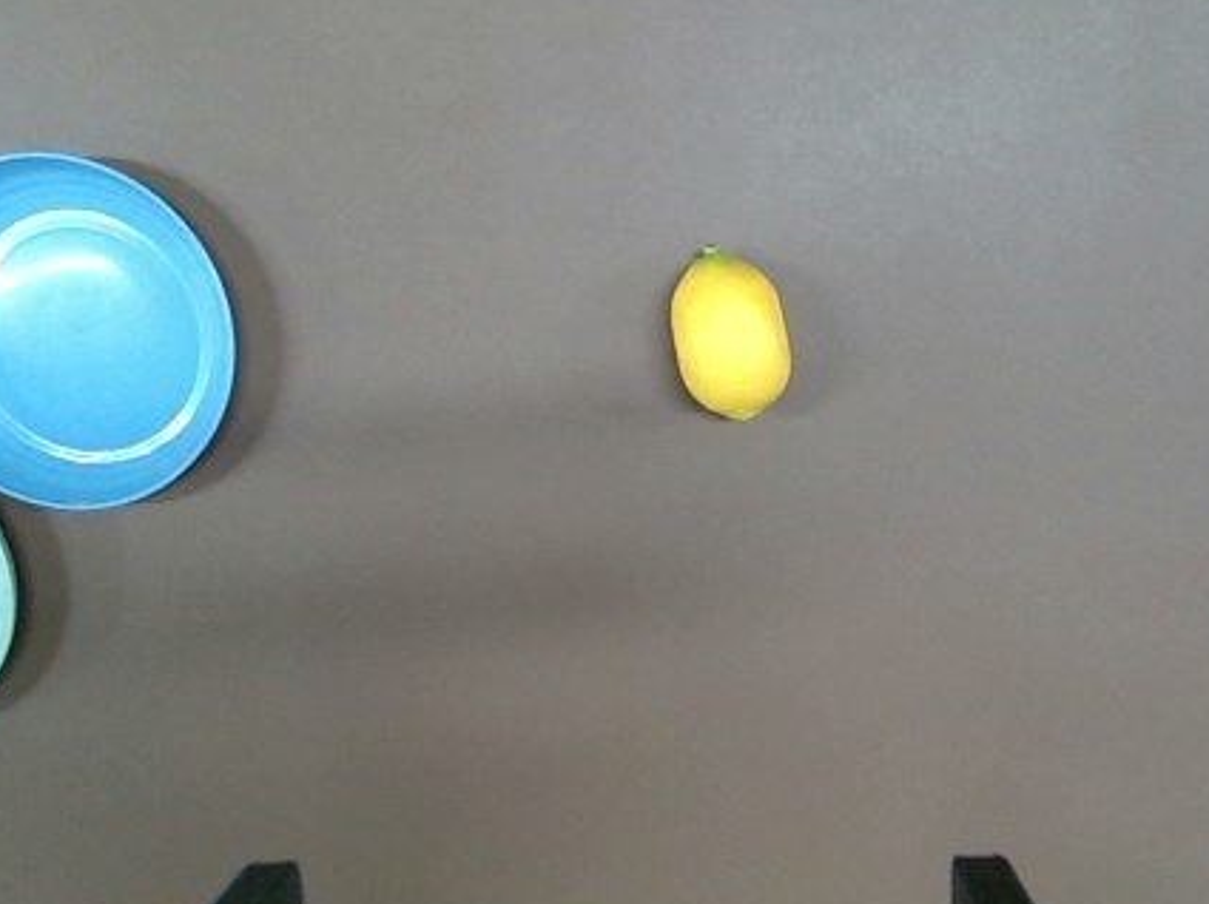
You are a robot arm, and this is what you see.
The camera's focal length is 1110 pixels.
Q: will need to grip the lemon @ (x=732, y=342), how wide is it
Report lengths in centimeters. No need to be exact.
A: 6 cm
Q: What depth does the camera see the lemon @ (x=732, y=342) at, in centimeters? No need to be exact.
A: It's 56 cm away.
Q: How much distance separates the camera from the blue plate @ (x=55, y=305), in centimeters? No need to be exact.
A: About 62 cm.
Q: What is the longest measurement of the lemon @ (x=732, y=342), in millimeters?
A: Around 91 mm long.
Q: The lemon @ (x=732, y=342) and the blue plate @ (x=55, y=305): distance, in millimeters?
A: 387 mm or so.
